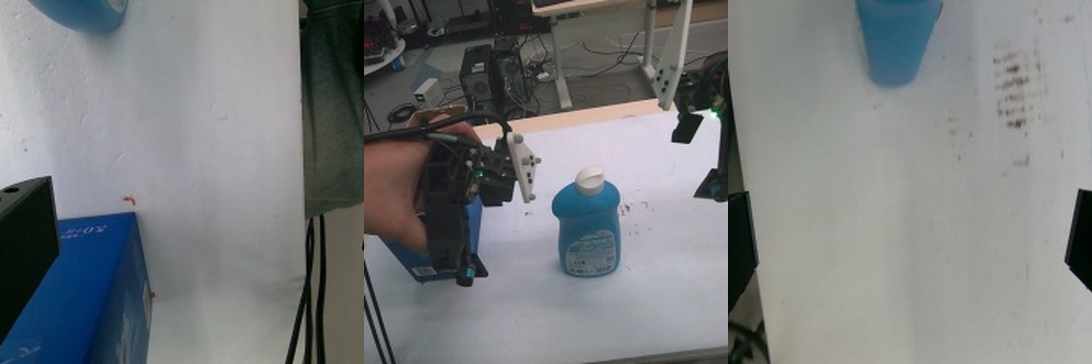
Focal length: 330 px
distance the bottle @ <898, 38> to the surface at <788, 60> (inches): 5.0
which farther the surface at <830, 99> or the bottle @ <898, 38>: surface at <830, 99>
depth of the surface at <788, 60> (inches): 10.5
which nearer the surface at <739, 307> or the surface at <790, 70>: surface at <790, 70>
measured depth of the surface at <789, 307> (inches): 11.3
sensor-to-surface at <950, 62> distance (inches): 11.0
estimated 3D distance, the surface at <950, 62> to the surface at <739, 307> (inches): 40.1
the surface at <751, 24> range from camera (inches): 10.3
